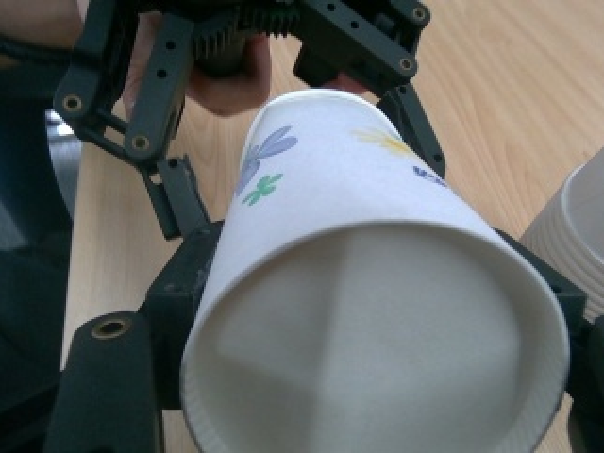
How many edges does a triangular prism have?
A triangular prism has nine edges.
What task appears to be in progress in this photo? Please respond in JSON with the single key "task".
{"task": "handling a paper cup with a gripper"}
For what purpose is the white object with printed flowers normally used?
Holding drinks.
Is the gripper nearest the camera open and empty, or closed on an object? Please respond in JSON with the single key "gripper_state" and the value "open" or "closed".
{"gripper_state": "closed"}
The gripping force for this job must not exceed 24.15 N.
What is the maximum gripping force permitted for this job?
The maximum permitted gripping force is 24.15 N.
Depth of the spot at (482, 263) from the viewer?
6.6 centimetres.
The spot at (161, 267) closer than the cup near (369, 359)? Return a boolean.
False
